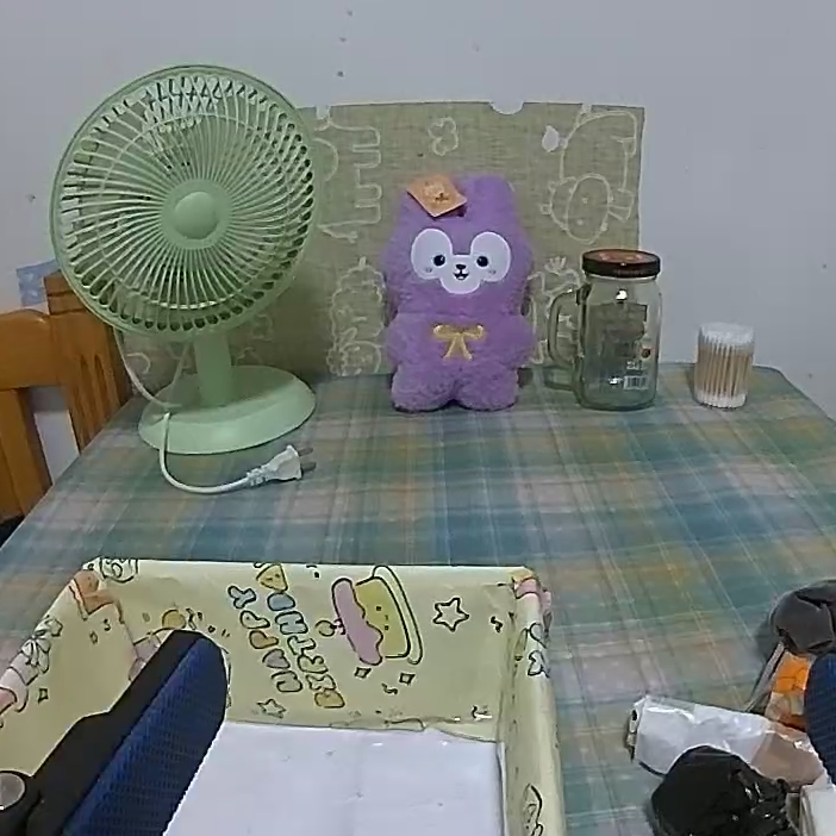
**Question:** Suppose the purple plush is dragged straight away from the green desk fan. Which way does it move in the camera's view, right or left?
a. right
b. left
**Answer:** a

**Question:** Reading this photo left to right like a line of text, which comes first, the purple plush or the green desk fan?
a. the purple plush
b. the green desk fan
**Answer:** b

